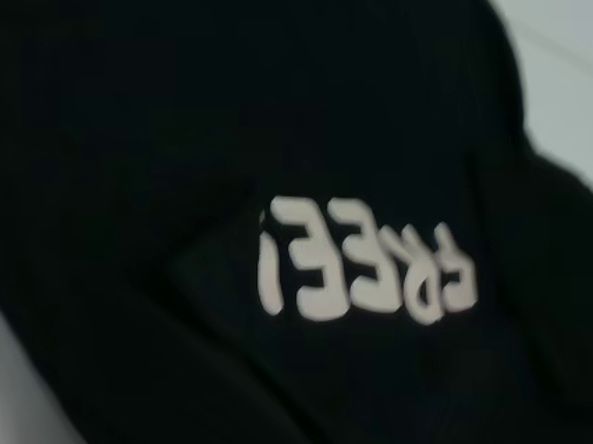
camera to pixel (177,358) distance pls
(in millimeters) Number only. 242
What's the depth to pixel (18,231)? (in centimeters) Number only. 24.6
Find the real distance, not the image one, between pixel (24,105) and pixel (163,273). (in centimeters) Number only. 7.2
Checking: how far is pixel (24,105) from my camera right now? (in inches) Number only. 10.5
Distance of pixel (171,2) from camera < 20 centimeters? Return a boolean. false
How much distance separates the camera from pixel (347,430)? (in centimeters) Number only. 32.8
